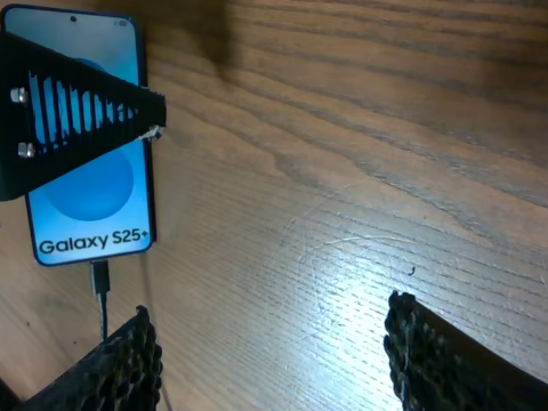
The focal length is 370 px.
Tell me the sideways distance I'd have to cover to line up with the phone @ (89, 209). left 10.9 cm
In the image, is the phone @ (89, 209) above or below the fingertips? above
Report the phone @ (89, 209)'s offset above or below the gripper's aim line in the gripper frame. down 3.0 cm
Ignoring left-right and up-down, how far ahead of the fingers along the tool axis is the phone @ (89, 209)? roughly 13.9 cm
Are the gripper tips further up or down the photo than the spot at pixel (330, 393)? up
